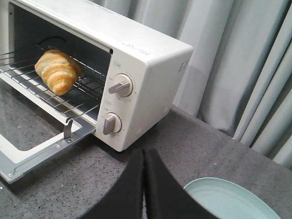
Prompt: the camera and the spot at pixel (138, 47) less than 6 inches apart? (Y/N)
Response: N

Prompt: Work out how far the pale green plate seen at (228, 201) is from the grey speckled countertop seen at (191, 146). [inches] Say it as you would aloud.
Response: six inches

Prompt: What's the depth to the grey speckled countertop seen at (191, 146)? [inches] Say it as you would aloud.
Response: twenty-one inches

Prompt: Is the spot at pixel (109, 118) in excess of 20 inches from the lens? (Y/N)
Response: N

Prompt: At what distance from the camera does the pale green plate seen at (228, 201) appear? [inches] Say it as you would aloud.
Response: sixteen inches

